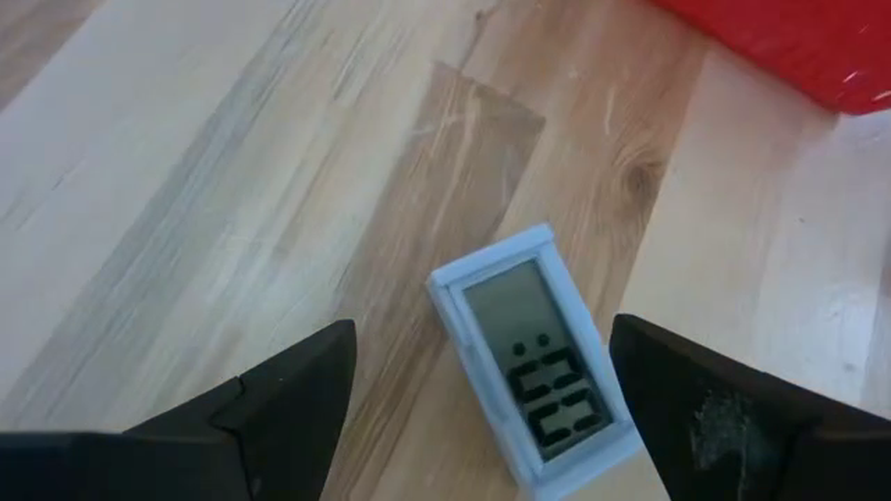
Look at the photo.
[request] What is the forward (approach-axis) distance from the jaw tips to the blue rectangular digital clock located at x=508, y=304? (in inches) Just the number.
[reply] 0.6
